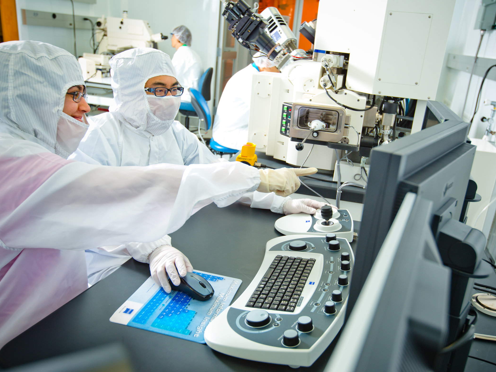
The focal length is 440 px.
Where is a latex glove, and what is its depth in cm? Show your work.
Position in the image: (282, 180)
Edges: (257, 187), (316, 172)
Size in pixels = √((316 − 257)² + (187 − 172)²) = 61 px
Physical size ≈ 15.9 cm
Depth = focal length × physical size / size in pixels = 440 × 15.9 / 61 = 114.7 cm
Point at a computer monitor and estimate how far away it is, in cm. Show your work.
Position in the image: (415, 173)
Edges: (347, 312), (459, 118)
Size in pixels = √((459 − 347)² + (312 − 118)²) = 224 px
Physical size ≈ 31.7 cm
Depth = focal length × physical size / size in pixels = 440 × 31.7 / 224 = 62.3 cm
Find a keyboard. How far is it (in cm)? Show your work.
Position in the image: (288, 303)
Edges: (231, 355), (349, 243)
Size in pixels = √((349 − 231)² + (355 − 243)²) = 163 px
Physical size ≈ 31.9 cm
Depth = focal length × physical size / size in pixels = 440 × 31.9 / 163 = 86.1 cm
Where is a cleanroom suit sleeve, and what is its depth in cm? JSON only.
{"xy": [91, 196], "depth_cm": 86.3}
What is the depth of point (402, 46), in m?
1.542
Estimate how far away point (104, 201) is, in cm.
87.1
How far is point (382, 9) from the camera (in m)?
1.505
